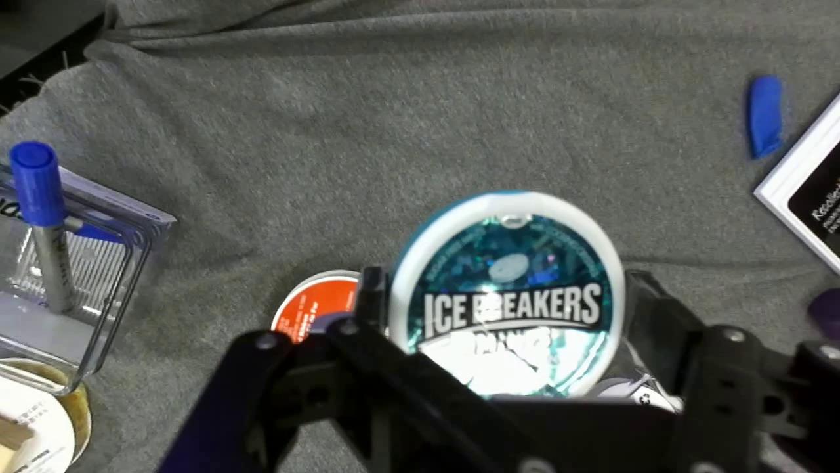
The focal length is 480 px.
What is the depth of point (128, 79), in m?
0.335
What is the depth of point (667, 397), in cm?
41.7
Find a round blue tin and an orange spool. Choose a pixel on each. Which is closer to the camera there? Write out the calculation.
Round blue tin: pixel (508, 266), depth ≈ 15.4 cm
Orange spool: pixel (308, 307), depth ≈ 35.6 cm
Depths: 15.4 < 35.6
Answer: round blue tin
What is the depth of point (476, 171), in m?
0.377
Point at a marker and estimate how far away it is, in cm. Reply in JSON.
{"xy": [46, 226], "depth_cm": 24.1}
